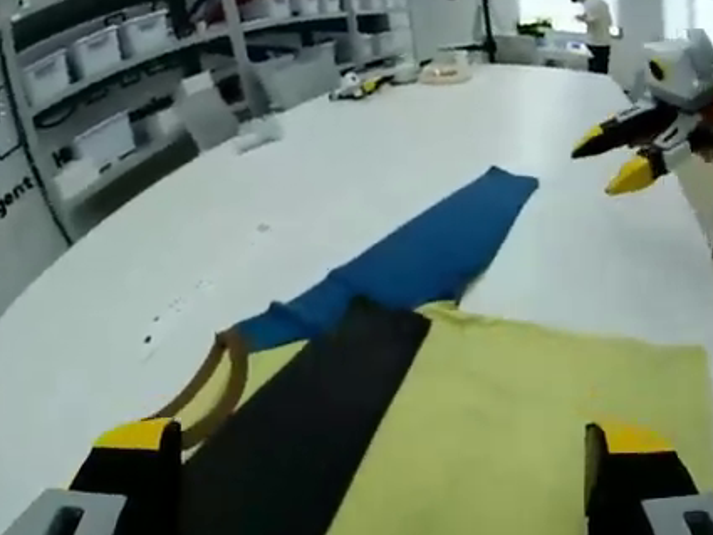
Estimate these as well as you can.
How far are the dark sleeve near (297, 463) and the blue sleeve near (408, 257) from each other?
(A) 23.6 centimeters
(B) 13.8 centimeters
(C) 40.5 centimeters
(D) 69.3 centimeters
(A)
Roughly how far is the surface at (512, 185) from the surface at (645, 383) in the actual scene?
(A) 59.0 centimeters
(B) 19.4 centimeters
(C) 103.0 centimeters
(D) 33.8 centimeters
(D)
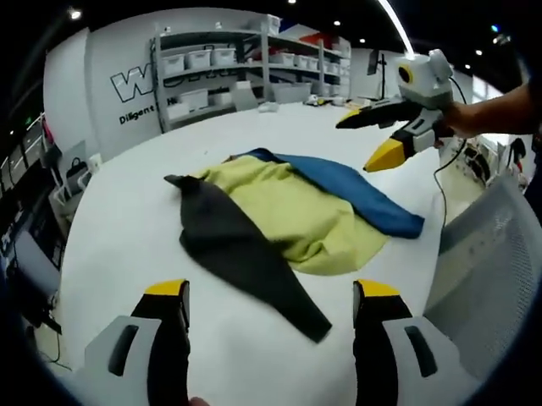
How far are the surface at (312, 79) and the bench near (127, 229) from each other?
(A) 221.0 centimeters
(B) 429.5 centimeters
(B)
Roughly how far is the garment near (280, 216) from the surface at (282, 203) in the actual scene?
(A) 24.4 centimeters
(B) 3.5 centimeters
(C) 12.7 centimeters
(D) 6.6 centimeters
(B)
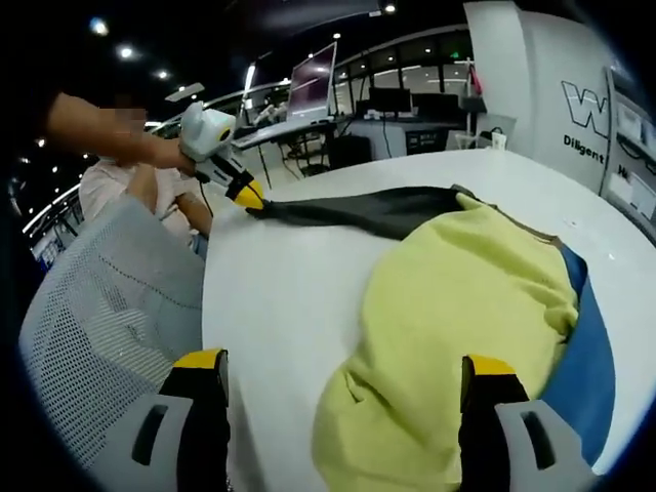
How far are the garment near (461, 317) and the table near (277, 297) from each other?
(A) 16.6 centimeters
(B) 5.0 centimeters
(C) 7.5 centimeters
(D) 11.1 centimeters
(A)
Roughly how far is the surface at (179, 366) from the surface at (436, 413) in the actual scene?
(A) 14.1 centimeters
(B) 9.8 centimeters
(A)
